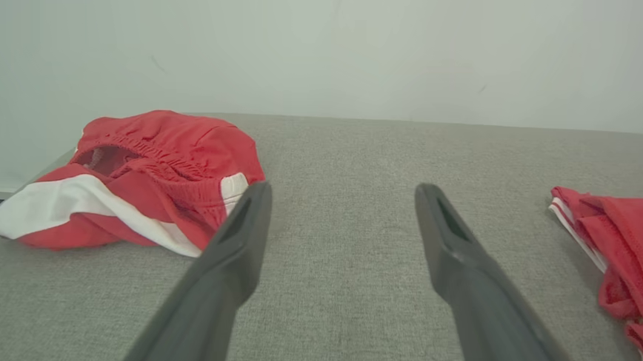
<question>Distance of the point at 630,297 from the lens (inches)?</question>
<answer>Roughly 8.3 inches.</answer>
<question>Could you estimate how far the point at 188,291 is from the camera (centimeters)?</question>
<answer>Roughly 7.2 centimeters.</answer>
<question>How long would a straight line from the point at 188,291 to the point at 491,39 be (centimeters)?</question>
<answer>Roughly 67.1 centimeters.</answer>
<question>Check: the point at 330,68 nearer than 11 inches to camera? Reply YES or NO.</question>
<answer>NO.</answer>
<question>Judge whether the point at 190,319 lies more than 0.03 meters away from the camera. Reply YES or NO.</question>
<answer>YES.</answer>
